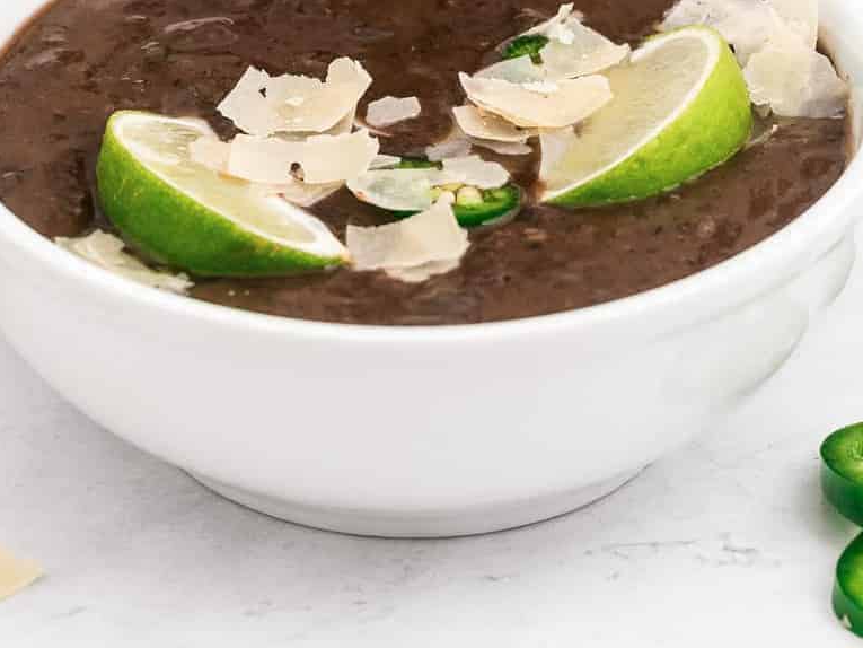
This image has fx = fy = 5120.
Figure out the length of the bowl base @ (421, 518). ~7.1 centimetres
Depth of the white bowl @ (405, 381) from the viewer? ~76.1 centimetres
